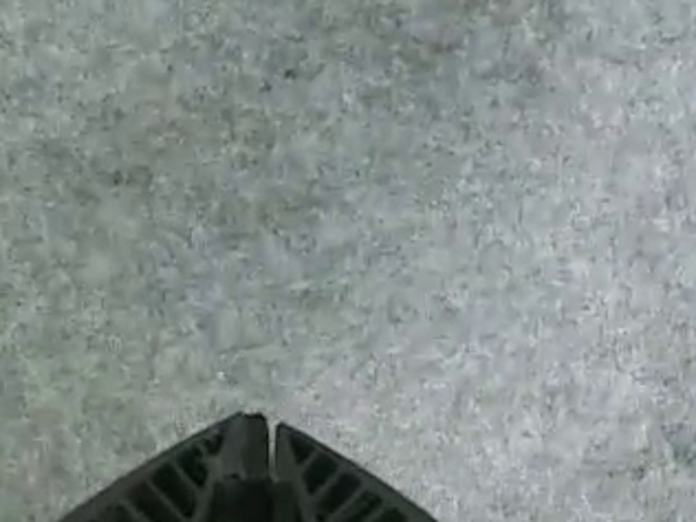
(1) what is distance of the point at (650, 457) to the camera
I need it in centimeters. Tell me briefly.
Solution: Maybe 31.7 cm.
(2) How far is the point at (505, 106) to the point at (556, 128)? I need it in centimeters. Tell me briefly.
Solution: ~1.8 cm
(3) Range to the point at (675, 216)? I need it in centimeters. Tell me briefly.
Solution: Depth: 31.6 cm.
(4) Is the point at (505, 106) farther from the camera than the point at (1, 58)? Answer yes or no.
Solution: Yes.
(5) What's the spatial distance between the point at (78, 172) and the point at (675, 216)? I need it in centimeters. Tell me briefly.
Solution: approx 18.3 cm
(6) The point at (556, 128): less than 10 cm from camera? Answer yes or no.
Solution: No.
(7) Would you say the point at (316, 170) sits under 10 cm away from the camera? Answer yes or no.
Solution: No.
